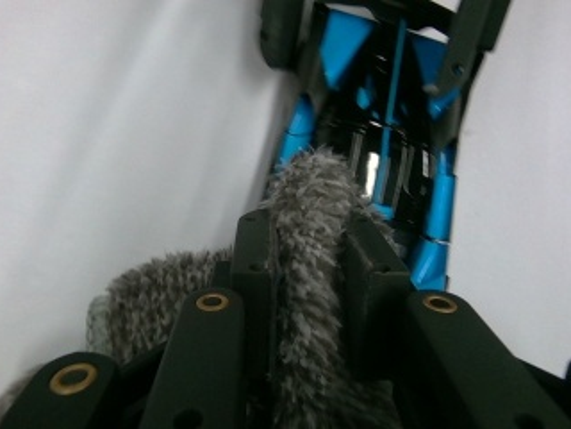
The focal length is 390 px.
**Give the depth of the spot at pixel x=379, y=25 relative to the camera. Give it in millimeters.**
about 147 millimetres

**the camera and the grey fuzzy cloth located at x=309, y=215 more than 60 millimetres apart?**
yes

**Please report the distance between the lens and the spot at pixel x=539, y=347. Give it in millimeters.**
about 151 millimetres

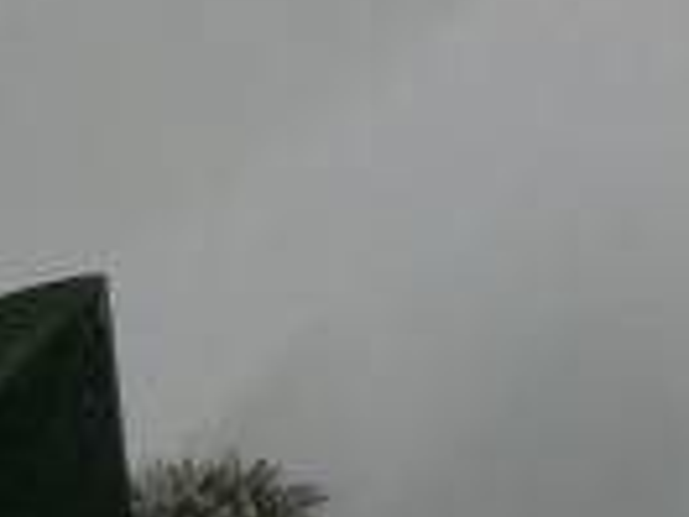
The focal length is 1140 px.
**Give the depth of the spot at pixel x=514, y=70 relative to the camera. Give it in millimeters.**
about 195 millimetres

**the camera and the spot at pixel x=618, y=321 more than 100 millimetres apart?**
yes

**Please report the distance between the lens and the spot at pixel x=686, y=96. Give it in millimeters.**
about 186 millimetres

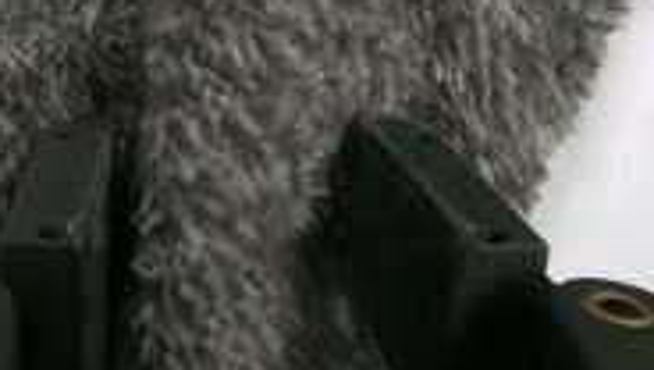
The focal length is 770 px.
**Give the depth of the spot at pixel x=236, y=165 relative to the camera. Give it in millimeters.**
about 91 millimetres

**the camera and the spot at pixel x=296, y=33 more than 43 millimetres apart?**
yes

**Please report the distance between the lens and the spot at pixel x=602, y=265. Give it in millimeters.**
about 157 millimetres

